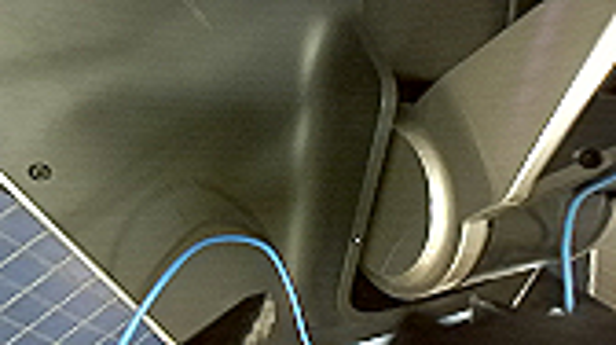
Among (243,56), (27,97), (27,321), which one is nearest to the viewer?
(27,97)

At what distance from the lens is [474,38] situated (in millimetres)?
303

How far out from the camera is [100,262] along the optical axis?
0.595 ft

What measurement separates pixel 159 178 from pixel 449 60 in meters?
0.26

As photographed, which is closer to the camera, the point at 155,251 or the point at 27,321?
the point at 155,251

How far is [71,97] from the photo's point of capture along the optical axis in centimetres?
15.6

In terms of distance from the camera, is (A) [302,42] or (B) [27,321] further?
(B) [27,321]

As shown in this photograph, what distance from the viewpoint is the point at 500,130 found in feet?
0.50

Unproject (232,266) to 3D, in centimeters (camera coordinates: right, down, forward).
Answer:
(-4.7, 5.6, 21.8)

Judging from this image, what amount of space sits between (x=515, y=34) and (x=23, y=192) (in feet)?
0.79

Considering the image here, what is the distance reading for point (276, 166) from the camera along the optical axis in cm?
21.3

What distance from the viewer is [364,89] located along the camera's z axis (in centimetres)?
19.3

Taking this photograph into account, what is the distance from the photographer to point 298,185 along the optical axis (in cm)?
22.1

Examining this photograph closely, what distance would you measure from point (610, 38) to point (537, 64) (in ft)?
0.08

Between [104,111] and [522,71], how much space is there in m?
0.20

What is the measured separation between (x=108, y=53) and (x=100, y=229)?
0.09 meters

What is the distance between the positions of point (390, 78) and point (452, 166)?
60 millimetres

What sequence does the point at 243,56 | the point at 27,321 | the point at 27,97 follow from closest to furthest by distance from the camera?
the point at 27,97 → the point at 243,56 → the point at 27,321

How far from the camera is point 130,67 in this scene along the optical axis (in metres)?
0.16

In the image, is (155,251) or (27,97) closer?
(27,97)

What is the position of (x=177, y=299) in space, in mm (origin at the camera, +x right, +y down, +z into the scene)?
(-79, 74, 207)

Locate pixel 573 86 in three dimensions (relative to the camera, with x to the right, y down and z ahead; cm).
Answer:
(10.6, -3.8, 12.8)

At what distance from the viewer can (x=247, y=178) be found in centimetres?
20.7
